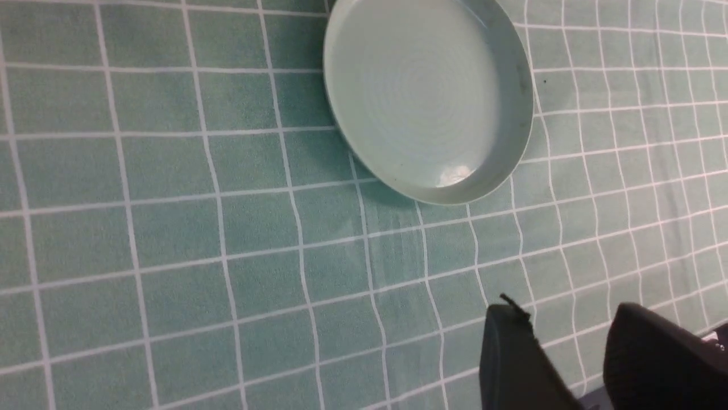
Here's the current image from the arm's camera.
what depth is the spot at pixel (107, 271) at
About 27.6 centimetres

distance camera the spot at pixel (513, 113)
About 42.6 centimetres

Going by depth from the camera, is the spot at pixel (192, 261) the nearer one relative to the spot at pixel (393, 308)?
Yes

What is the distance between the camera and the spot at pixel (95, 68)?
About 28.0 centimetres

